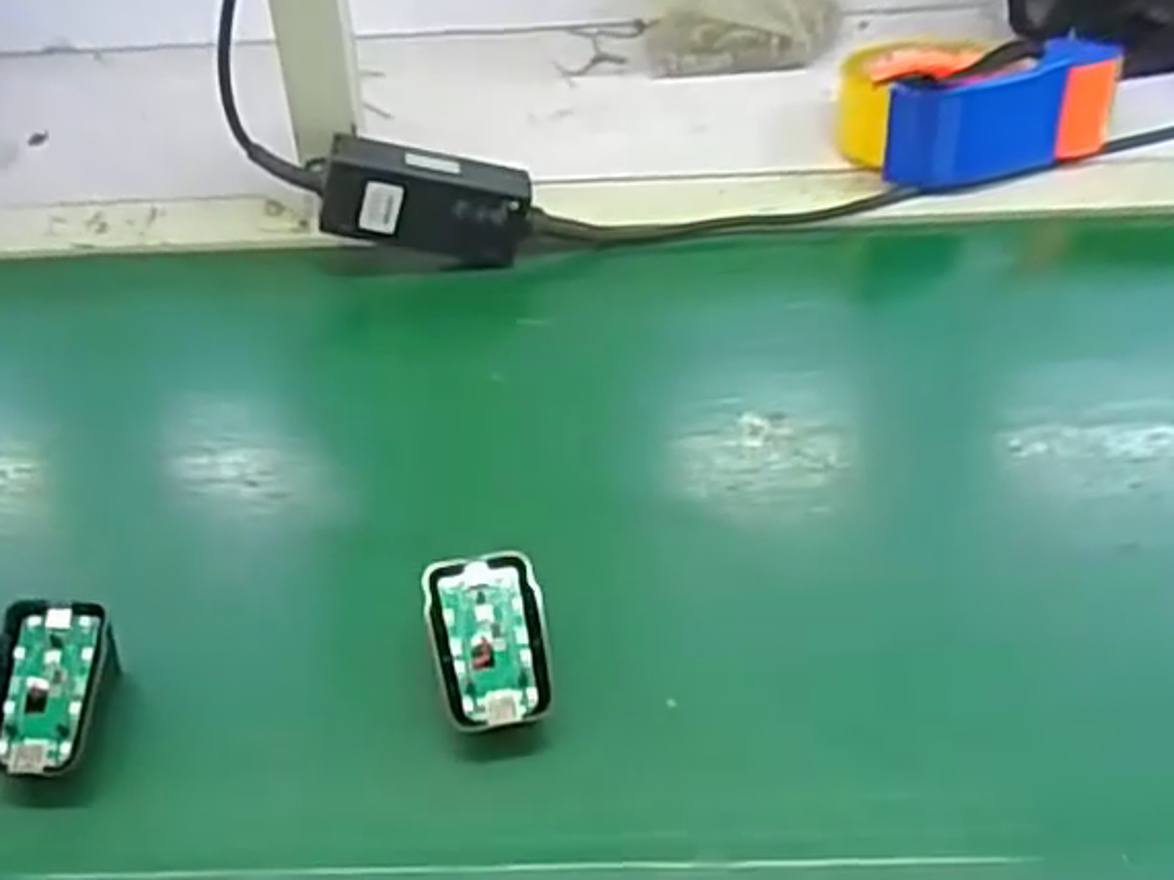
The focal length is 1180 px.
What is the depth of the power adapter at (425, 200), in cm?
66.8
